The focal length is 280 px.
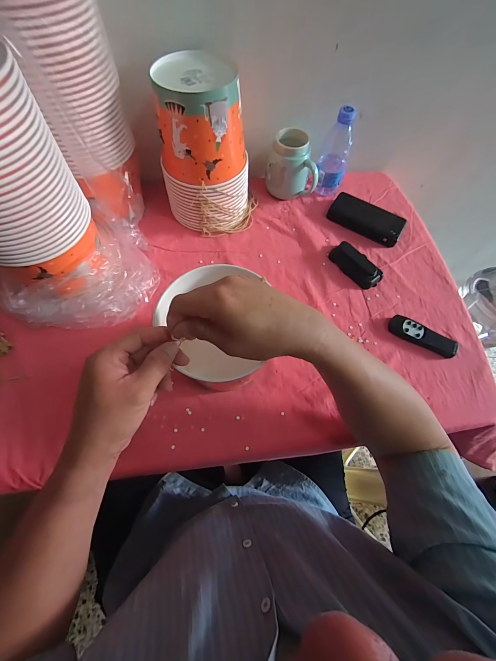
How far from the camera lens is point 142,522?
0.550 metres

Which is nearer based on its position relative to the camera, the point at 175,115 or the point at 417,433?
the point at 417,433

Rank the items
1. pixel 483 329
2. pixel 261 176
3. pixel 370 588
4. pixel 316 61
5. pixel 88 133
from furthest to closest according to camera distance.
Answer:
pixel 483 329, pixel 261 176, pixel 316 61, pixel 88 133, pixel 370 588

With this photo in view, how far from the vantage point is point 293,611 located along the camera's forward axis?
0.821ft

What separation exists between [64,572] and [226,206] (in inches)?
22.65

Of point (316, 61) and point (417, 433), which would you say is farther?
point (316, 61)

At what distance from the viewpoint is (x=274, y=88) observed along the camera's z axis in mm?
541

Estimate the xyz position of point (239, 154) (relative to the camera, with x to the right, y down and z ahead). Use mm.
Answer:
(-15, -311, 504)

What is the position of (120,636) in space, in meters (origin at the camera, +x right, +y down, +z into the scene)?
(-0.113, 0.270, 0.252)

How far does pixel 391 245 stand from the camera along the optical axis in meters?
0.593

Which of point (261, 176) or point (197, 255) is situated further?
point (261, 176)

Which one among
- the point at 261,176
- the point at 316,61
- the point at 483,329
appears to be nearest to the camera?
the point at 316,61

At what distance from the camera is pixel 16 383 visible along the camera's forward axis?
450mm

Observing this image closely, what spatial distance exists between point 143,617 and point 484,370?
585 mm

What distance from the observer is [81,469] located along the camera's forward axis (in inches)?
9.88

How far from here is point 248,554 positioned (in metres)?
0.337

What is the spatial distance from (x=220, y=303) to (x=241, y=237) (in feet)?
1.268

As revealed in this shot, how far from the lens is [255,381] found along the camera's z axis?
1.527 ft

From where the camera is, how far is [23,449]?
420mm

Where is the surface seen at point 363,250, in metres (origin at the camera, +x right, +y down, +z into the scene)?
(0.240, -0.167, 0.594)

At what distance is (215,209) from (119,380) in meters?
0.400

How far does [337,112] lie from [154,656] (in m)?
0.782

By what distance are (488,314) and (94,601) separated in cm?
136.6
